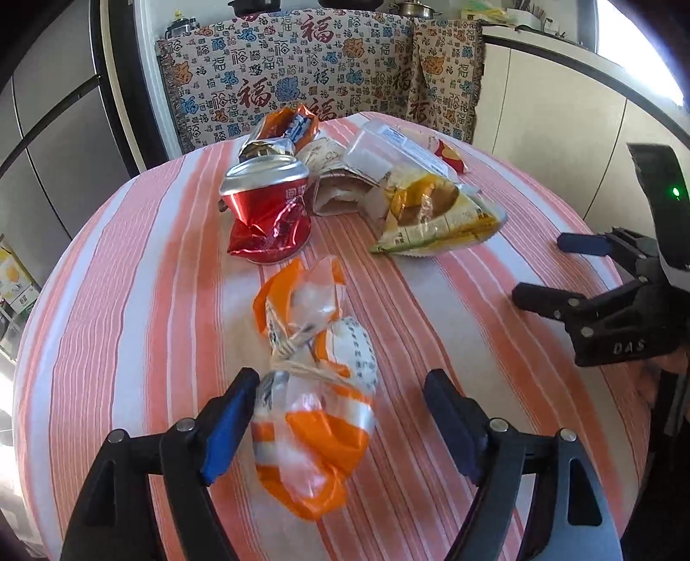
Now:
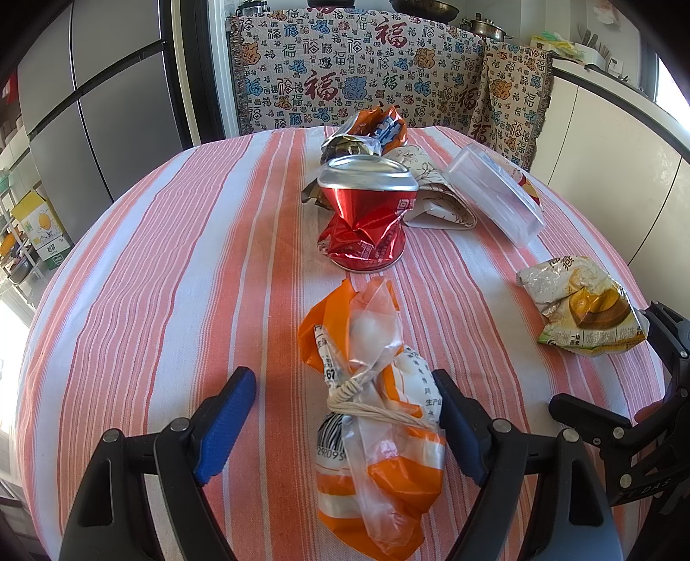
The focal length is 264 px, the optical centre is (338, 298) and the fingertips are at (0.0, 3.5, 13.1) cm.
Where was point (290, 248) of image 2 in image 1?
[213, 253]
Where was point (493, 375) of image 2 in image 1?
[408, 336]
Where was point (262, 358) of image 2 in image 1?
[192, 355]
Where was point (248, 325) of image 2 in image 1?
[180, 328]
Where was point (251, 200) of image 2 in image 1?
[182, 217]
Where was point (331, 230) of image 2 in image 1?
[233, 231]
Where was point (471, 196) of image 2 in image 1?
[376, 173]
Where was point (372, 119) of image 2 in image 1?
[282, 120]
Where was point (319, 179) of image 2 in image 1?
[220, 189]
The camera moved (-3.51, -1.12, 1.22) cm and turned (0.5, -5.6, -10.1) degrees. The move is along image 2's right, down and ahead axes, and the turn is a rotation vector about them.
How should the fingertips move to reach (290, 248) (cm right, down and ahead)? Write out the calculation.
Same point in image 1: (213, 253)
Lens distortion: too large to triangulate
Depth ≈ 17.2 cm
Right of the camera ≈ -3.2 cm
Down from the camera ≈ -3.4 cm
Offset = (right, down, depth) - fingertips = (-3.2, -3.4, 17.2) - (0.0, 3.5, 13.1) = (-3.2, -6.9, 4.1) cm
Between the fingers? no
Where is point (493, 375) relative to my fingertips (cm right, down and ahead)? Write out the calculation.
Same point in image 1: (408, 336)
Lens distortion: too large to triangulate
Depth ≈ 11.6 cm
Right of the camera ≈ 8.0 cm
Down from the camera ≈ 4.0 cm
Offset = (right, down, depth) - fingertips = (8.0, 4.0, 11.6) - (0.0, 3.5, 13.1) = (8.0, 0.5, -1.5) cm
Between the fingers? no
